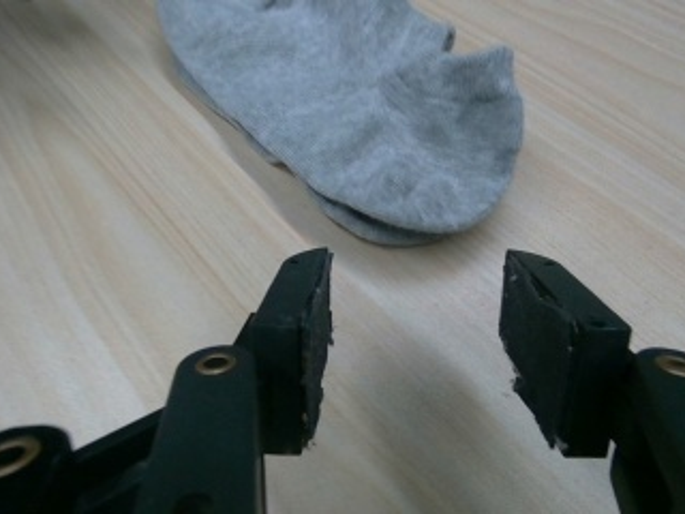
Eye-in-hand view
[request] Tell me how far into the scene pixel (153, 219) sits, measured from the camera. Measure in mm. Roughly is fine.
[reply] ~158 millimetres
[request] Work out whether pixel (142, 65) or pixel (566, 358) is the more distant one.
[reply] pixel (142, 65)
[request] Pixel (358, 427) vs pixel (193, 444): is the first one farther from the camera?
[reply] yes
